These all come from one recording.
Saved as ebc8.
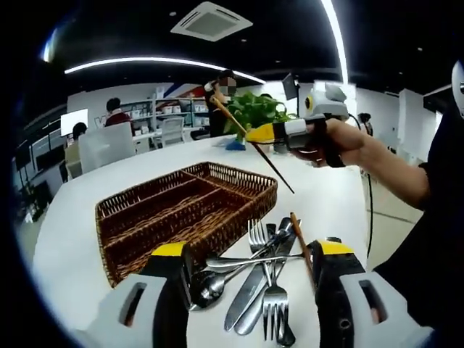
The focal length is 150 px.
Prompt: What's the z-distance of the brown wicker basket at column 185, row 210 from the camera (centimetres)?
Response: 24.2

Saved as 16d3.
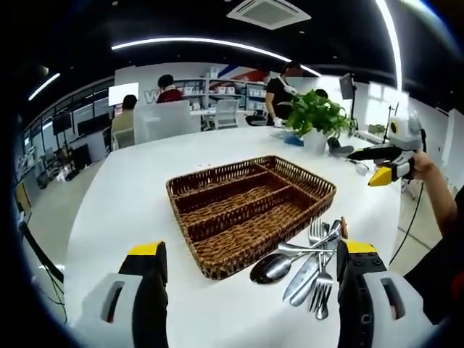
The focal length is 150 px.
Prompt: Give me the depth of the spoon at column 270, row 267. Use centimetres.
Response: 20.3

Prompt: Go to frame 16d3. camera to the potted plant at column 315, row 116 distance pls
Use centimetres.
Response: 63.4

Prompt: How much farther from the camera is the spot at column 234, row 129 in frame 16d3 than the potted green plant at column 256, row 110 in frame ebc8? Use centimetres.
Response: 48.6

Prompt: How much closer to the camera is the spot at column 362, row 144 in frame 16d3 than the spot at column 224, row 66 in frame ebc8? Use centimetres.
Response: 254.7

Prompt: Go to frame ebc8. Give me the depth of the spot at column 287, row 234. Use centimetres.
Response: 24.0

